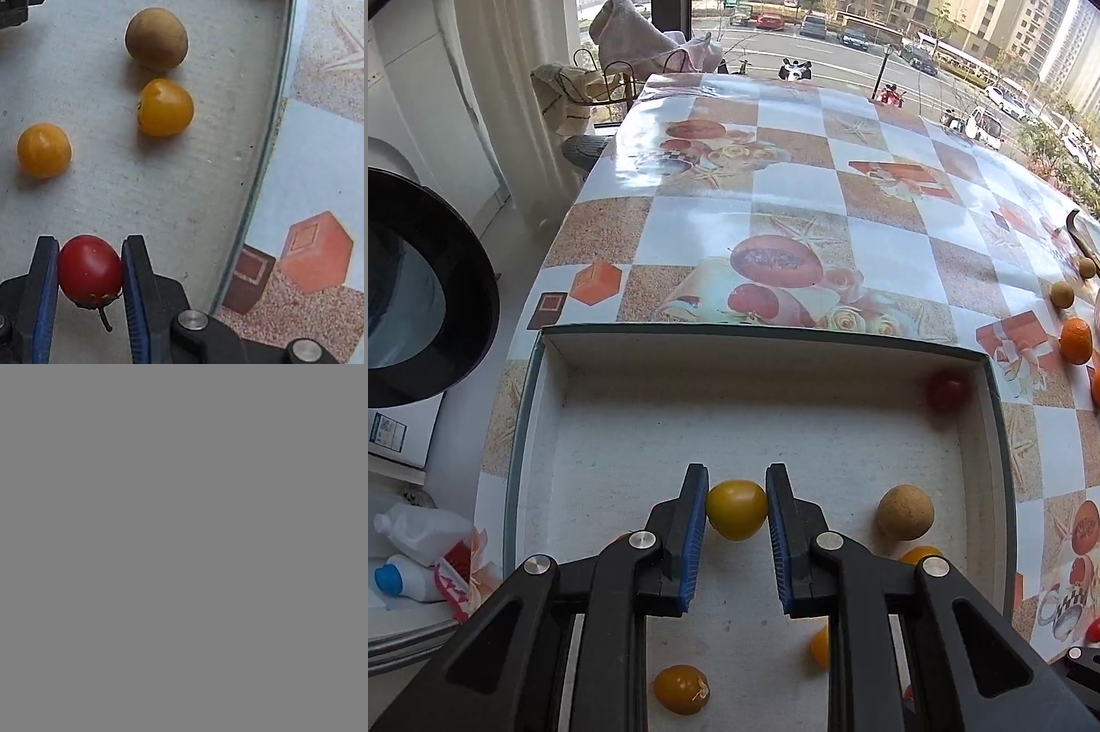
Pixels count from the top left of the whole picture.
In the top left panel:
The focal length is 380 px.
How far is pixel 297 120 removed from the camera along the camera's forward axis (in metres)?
0.151

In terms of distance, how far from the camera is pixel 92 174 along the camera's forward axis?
0.150 meters

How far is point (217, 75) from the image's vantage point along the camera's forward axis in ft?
0.503

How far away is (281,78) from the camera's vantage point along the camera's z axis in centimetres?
11.8

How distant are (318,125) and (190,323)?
4.06 inches

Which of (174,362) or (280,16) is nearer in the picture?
(174,362)

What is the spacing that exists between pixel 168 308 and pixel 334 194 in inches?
3.54

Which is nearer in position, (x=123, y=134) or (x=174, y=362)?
(x=174, y=362)

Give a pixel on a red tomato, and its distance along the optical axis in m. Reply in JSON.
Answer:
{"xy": [90, 268], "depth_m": 0.109}

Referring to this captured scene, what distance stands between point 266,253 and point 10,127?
0.399 feet

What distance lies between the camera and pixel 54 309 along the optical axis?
9.1 centimetres

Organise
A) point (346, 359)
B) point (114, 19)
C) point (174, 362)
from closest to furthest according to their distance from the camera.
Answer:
1. point (174, 362)
2. point (346, 359)
3. point (114, 19)

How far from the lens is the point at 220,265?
14.2 cm

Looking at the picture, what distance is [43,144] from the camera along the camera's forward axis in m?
0.135

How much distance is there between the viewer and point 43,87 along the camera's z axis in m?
0.157

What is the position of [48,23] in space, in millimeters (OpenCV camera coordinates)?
(-61, -76, 161)

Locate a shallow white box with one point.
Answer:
(278,51)

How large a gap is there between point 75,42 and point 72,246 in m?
0.096

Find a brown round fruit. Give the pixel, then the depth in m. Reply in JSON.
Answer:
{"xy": [156, 38], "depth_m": 0.135}

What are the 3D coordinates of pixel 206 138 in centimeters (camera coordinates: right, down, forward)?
(1.0, -1.7, 15.0)
